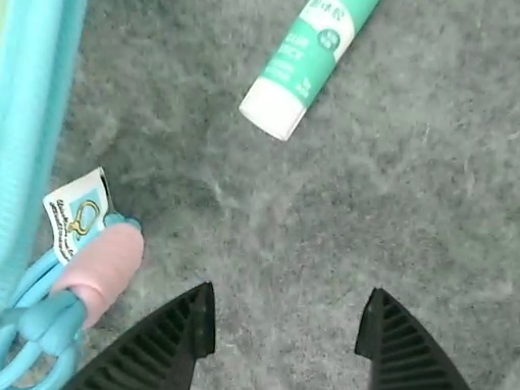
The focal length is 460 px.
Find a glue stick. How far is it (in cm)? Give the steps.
Location: (316, 53)
Edges: (288, 30), (336, 62)
Apparent size = sqrt((336 - 288)**2 + (62 - 30)**2) = 58 px
True size ~ 1.9 cm
Depth = focal length * true size / apparent size = 460 * 1.9 / 58 = 15.1 cm
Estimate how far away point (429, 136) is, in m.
0.170
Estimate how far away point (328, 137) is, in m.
0.171
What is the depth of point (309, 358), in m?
0.176
